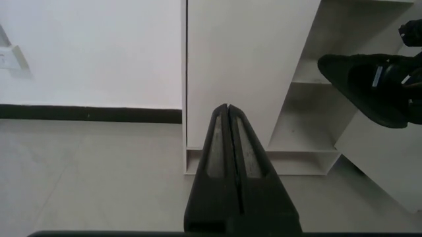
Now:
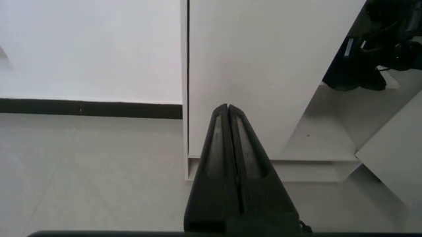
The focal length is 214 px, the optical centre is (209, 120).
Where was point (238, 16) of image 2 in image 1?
[226, 24]
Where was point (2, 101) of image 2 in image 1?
[18, 108]
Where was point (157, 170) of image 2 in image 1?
[158, 166]
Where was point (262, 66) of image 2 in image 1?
[246, 63]
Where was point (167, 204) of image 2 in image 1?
[169, 195]
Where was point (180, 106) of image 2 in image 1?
[180, 110]
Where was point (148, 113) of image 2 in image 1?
[149, 118]
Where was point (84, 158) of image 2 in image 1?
[91, 157]
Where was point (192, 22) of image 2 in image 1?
[192, 29]
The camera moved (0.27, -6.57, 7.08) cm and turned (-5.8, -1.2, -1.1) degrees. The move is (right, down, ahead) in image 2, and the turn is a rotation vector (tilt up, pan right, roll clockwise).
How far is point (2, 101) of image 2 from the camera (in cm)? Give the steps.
Match in image 1: (18, 108)
Lens distortion: small
Corrected for the turn = (18, 108) rotated by (5.8, 1.2, 1.1) degrees = (24, 83)
Shift in x = 24 - 2 = 22 px
Pixels from centre = 24 - 209 = -185 px
Depth = (focal length × move right - pixels from centre × move ahead) / shift = (214 × 0.27 - (-185) × 7.08) / 22 = (57.78 - (-1309.8)) / 22 = 1367.58 / 22 = 62.2 cm
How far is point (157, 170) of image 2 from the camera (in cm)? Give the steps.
Match in image 1: (158, 166)
Lens distortion: small
Corrected for the turn = (158, 166) rotated by (5.8, 1.2, 1.1) degrees = (163, 143)
Shift in y = 143 - 170 = -27 px
Pixels from centre = 143 - 120 = 23 px
Depth = (focal length × move down - pixels from centre × move ahead) / shift = (214 × (-6.57) - 23 × 7.08) / (-27) = (-1405.98 - 162.84) / (-27) = -1568.82 / (-27) = 58.1 cm
